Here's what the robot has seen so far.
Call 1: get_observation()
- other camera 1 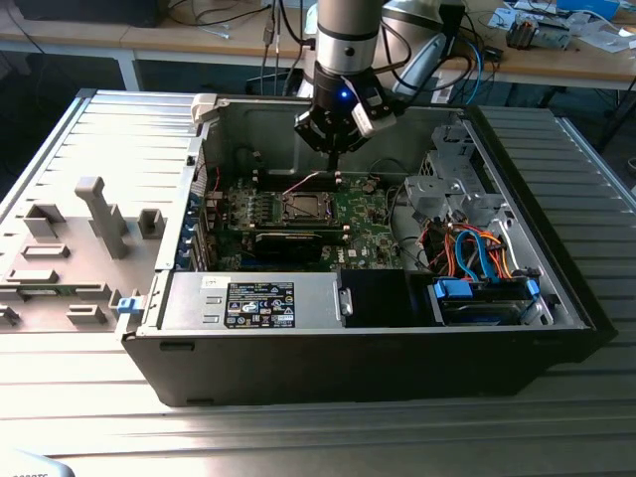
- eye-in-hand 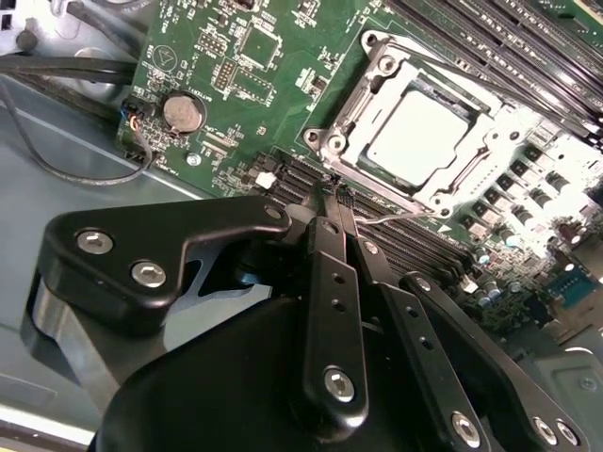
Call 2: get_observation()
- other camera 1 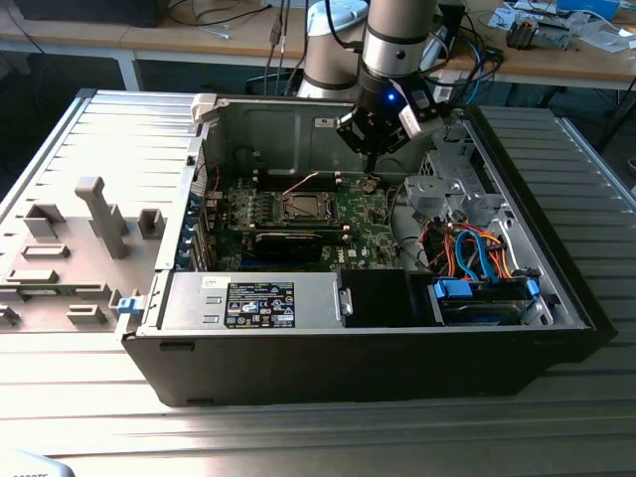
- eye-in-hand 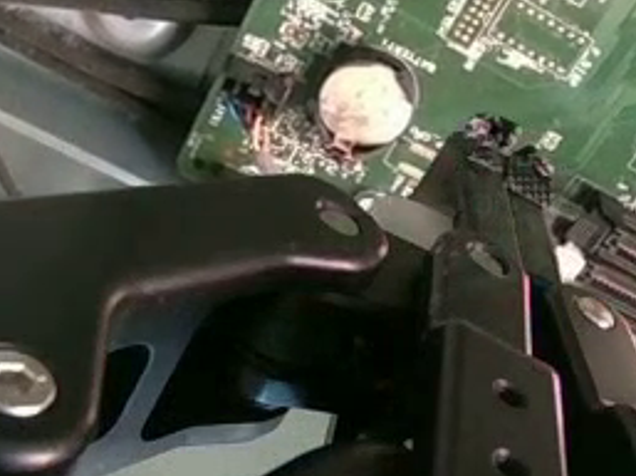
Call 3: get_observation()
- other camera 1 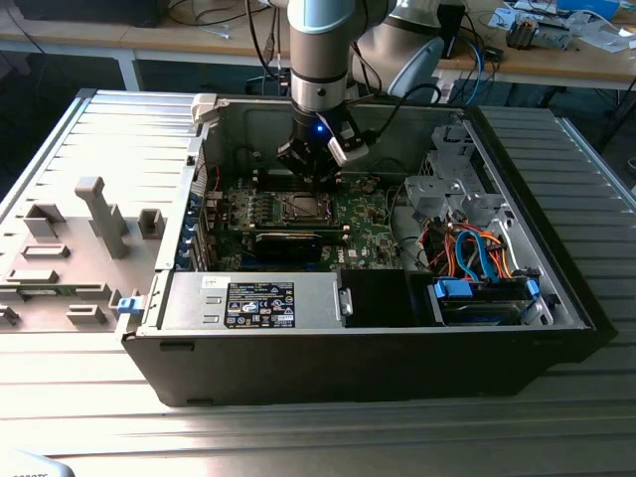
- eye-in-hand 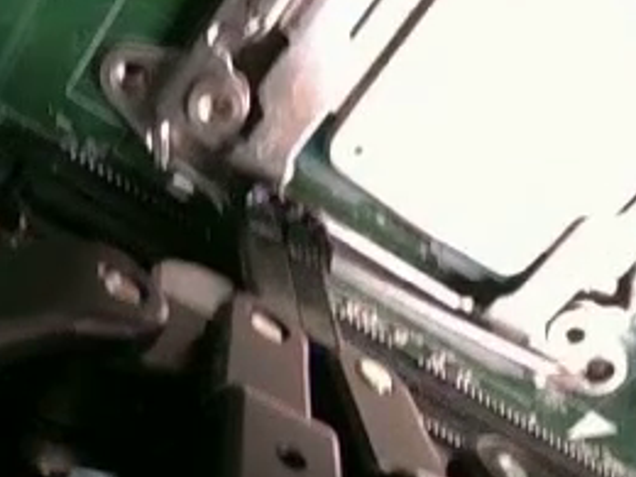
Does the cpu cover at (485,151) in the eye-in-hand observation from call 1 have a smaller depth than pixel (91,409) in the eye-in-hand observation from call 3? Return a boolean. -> false
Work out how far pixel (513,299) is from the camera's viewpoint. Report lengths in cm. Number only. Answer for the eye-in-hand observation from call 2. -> 11.7
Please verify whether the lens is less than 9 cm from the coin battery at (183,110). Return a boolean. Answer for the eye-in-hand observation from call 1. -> false
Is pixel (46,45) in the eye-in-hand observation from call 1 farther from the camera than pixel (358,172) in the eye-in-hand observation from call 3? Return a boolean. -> true
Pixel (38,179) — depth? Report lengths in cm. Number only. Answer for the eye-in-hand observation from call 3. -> 14.0
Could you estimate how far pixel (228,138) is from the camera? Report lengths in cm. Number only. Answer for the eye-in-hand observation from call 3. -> 14.5
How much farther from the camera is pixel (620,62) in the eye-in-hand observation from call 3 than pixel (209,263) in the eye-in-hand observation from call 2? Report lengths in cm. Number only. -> 4.4
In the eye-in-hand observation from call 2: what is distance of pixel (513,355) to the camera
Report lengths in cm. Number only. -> 10.0
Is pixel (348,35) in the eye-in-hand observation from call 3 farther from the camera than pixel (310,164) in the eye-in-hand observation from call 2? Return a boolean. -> false
